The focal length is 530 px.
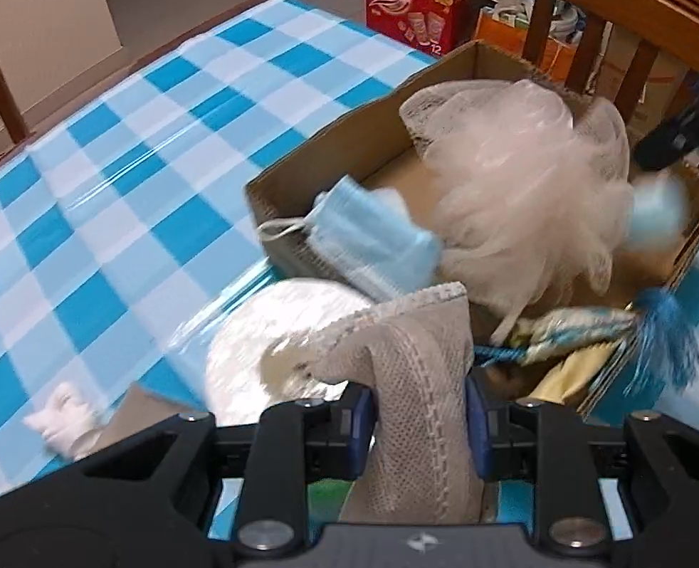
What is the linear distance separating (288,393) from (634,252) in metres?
0.264

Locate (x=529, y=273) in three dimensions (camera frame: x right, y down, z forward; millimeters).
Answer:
(100, -5, 283)

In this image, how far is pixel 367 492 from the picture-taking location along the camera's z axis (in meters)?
0.123

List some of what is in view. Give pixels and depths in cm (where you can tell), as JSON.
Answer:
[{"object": "beige mesh cloth", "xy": [413, 380]}, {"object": "cardboard box", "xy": [314, 174], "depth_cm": 36.6}, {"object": "blue checked tablecloth", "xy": [143, 145], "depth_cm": 48.1}, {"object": "wrapped paper roll", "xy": [278, 337], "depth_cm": 24.9}]

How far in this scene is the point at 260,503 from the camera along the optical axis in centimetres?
6.8

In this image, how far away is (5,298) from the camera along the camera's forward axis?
395 mm

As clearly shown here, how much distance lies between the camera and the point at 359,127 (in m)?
0.370

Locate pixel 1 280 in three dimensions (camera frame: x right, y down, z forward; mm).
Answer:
(-318, 3, 406)

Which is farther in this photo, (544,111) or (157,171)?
(157,171)

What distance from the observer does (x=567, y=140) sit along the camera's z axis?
0.265 metres

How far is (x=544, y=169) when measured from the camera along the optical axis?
264mm

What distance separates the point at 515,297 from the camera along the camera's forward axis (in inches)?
11.32

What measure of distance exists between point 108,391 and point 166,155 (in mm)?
231

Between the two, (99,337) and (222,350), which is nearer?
(222,350)

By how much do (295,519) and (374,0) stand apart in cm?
197.0

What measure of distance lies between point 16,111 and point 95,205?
45.4cm

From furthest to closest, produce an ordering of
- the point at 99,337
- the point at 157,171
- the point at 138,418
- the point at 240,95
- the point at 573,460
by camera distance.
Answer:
the point at 240,95 → the point at 157,171 → the point at 99,337 → the point at 138,418 → the point at 573,460

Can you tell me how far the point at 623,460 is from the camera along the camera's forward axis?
0.082 meters
